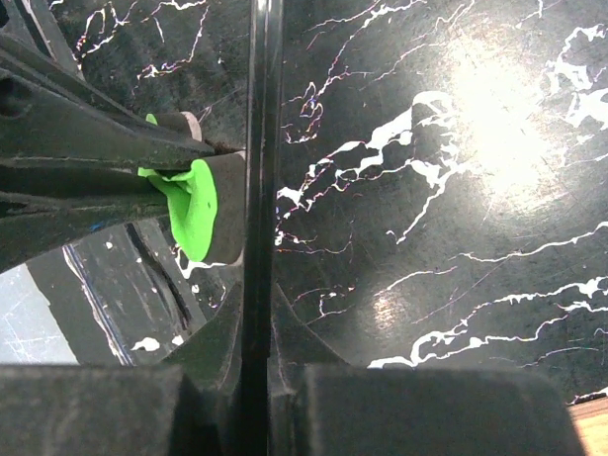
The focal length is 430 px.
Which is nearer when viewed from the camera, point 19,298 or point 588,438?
point 588,438

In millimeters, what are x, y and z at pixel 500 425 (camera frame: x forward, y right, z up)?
(33, 15, -15)

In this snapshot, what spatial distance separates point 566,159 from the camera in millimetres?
241

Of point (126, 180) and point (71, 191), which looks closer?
point (71, 191)

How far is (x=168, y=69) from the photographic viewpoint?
0.283 m

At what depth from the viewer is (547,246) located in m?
0.254

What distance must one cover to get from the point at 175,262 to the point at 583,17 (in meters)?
0.287

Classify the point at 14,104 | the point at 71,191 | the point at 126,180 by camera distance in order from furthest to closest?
1. the point at 126,180
2. the point at 71,191
3. the point at 14,104

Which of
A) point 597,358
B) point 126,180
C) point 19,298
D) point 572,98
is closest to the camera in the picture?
point 126,180

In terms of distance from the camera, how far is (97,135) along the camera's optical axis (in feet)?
0.347

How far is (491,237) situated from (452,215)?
0.084 feet

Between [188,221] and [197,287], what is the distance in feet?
0.648

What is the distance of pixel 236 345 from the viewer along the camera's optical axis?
89 mm

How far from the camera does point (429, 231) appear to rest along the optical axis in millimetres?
268

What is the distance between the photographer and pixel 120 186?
0.132 meters

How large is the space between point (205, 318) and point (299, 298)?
0.267ft

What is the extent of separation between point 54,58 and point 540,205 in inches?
13.42

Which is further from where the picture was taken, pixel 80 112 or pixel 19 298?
pixel 19 298

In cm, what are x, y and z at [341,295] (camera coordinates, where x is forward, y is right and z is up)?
(29.3, 2.5, -4.6)

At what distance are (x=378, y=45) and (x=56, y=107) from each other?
198mm

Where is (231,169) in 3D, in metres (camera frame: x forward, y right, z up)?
(0.127, -0.022, 0.017)

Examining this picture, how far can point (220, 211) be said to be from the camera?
0.125 meters

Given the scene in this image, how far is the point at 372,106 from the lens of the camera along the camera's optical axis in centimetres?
25.8
